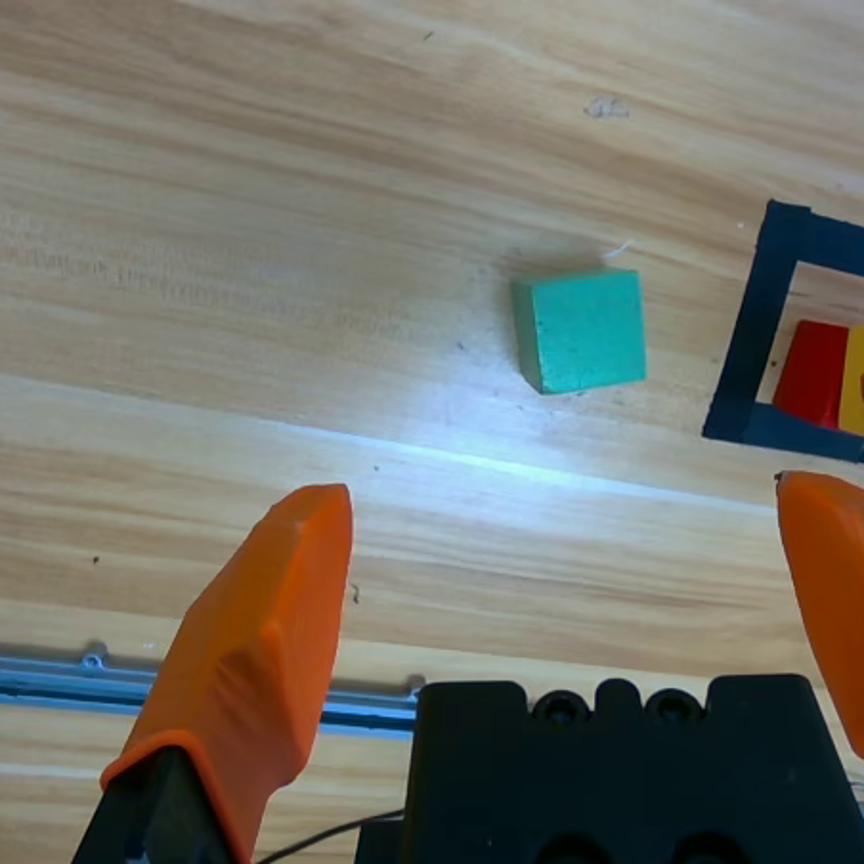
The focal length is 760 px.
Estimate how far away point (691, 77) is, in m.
0.291
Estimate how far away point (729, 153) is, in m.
0.302
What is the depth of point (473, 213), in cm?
29.1
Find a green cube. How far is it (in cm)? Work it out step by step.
Location: (580, 324)
Edge pixels: (575, 276), (587, 386)
Apparent size = √((587 − 575)² + (386 − 276)²) = 111 px
Physical size ≈ 4.0 cm
Distance = focal length × physical size / apparent size = 760 × 4.0 / 111 = 27.4 cm
